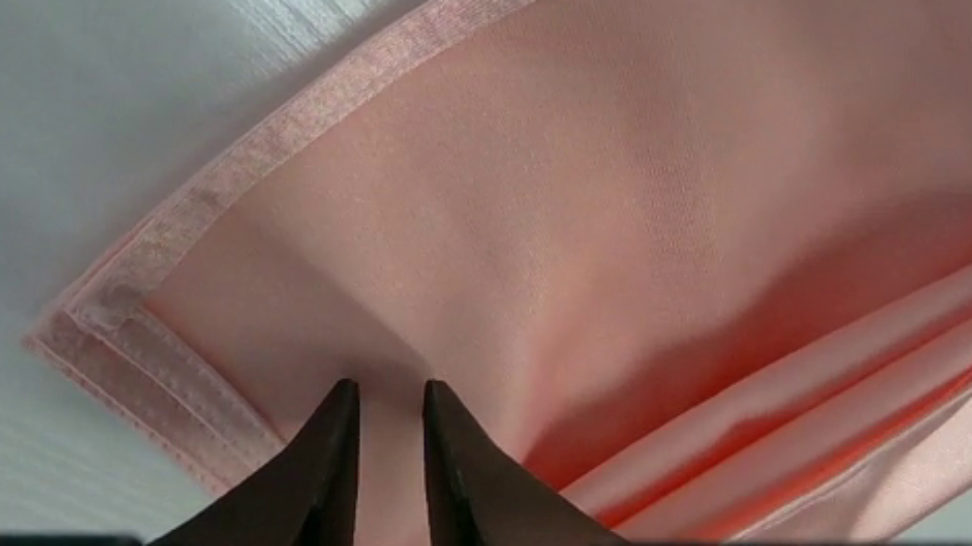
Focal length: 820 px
how much do we shift the wrist sideways to center the fingers on the cloth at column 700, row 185
Report lengths in inches.
Answer:
right 2.3
Project the fingertip-to-cloth vector onto the approach axis: how long is it in inches? Leave out the unit.
Answer:
1.2
